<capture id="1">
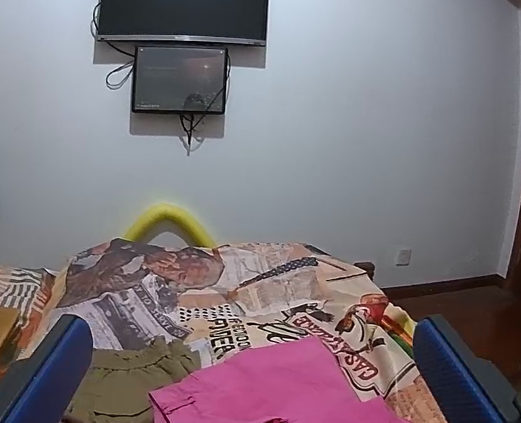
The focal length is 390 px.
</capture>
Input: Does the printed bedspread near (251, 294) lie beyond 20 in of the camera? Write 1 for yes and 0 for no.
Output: 1
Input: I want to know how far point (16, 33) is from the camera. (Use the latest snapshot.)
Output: 53.5 in
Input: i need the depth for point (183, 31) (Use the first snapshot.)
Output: 58.2 in
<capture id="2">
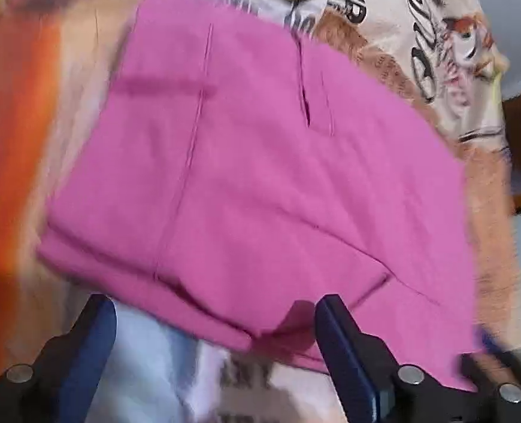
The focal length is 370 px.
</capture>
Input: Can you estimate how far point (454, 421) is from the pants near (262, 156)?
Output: 4.8 in
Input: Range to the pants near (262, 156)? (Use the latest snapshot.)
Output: 6.0 in
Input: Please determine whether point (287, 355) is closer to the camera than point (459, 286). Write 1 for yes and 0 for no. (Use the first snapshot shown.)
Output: 1
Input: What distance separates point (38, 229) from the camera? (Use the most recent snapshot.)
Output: 5.5 in
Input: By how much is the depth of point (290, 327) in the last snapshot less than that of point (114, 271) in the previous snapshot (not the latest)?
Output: 29.8 in
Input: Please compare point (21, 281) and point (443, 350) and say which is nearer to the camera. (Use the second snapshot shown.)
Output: Point (21, 281)
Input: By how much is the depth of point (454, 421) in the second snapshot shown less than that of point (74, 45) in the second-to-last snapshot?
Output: 54.3 in
